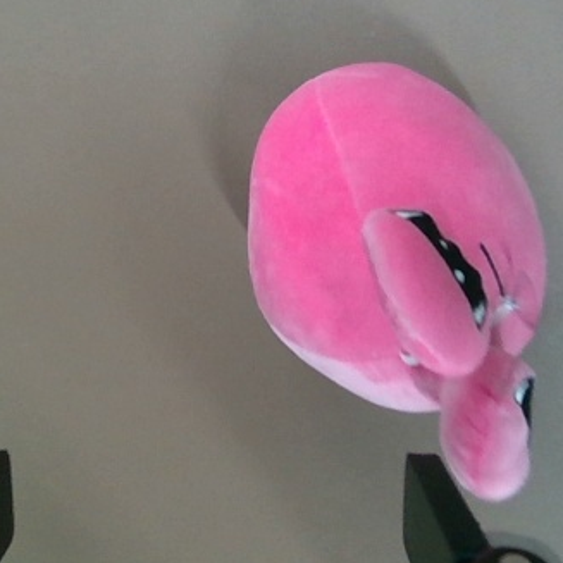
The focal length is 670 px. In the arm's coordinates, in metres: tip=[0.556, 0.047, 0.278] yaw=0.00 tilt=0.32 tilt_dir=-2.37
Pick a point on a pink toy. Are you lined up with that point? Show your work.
Pink toy: pixel (396, 243)
Where the gripper would land: (300, 288)
Gap right in the image ≈ 0.041 m
Gap up in the image ≈ 0.040 m
Image right, in the arm's axes = (cos(yaw), sin(yaw)) = (cos(0.00), sin(0.00)) = (1.000, 0.000)
Image up, in the arm's axes = (-sin(yaw), cos(yaw)) = (0.000, 1.000)
Move = gap right * image right + gap up * image up = 0.041 * (1.000, 0.000) + 0.040 * (0.000, 1.000) = (0.041, 0.040) m
New position = tip + move = (0.556, 0.047) + (0.041, 0.040) = (0.597, 0.087) m
Length of the move = sqrt(0.041^2 + 0.040^2) = 0.057 m
Lined up (within 0.02 m)? 0.057 >= 0.02, so no
